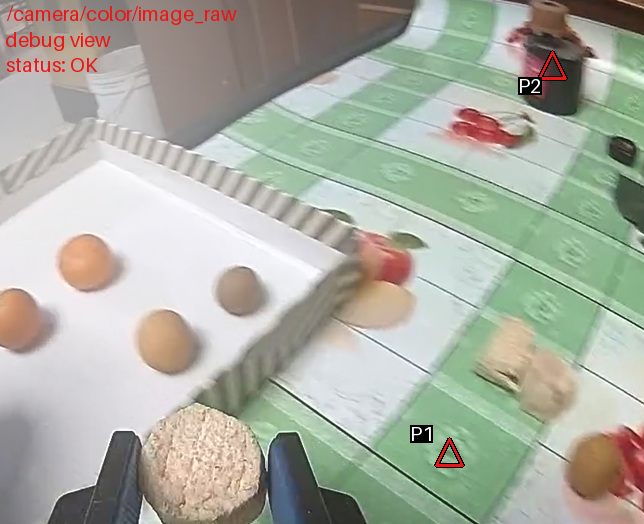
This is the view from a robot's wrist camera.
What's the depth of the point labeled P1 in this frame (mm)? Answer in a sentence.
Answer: The point labeled P1 lies at roughly 204mm from the camera.
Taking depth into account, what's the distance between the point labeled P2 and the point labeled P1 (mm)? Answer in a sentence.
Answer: distance from the point labeled P2 to the point labeled P1 is roughly 339mm
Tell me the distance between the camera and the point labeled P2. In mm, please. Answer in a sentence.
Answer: The z-distance from the camera to the point labeled P2 is 396mm.
